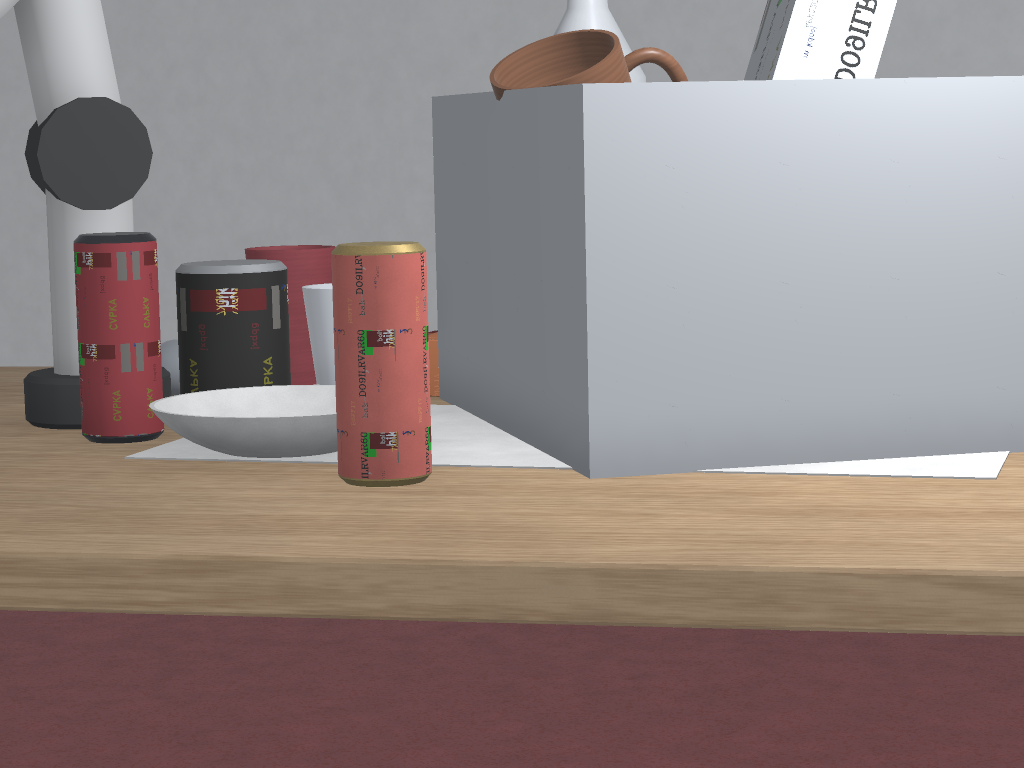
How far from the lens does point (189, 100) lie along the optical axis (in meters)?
6.176

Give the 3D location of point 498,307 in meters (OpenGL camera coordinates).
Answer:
(-0.009, 0.050, -1.436)

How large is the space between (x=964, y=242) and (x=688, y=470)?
0.210 metres

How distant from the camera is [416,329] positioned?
1226 mm

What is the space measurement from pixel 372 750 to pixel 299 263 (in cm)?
151.1

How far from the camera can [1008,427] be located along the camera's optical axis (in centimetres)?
130.3

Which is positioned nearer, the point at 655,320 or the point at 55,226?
the point at 655,320

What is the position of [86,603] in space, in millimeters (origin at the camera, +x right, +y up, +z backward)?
(-203, -105, -1057)

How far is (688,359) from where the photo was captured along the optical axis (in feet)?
4.101

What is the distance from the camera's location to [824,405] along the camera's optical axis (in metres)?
1.273

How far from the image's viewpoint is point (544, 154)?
130.5cm

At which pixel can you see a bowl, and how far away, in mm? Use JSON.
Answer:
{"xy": [256, 430], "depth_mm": 1303}

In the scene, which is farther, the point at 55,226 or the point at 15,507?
the point at 55,226

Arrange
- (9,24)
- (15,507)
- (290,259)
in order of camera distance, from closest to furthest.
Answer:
(15,507) → (290,259) → (9,24)

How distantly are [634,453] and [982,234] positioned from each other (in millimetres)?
243

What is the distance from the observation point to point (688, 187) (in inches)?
48.79

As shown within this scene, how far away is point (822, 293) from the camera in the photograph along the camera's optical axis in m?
1.265

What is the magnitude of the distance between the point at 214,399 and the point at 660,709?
1879 millimetres
